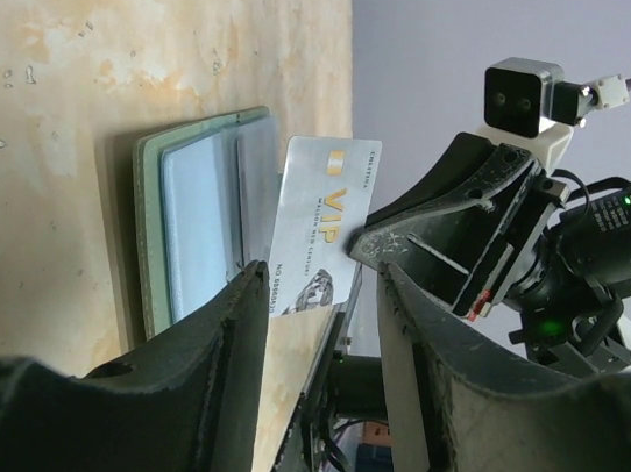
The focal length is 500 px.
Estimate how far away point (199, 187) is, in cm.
19.0
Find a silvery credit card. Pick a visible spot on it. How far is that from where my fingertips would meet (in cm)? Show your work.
Where the fingertips would meet: pixel (321, 271), depth ≈ 14.9 cm
Silvery credit card: pixel (332, 164), depth ≈ 22.5 cm
Forward = object depth - fingertip depth = 22.5 - 14.9 = 7.6 cm
Right of the fingertips ≈ 0.5 cm
Down from the fingertips ≈ -3.8 cm
Total distance = √(forward² + right² + down²) = √(7.6² + 0.5² + (-3.8)²) = 8.5 cm
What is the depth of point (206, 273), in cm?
19.9
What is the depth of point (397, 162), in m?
0.747
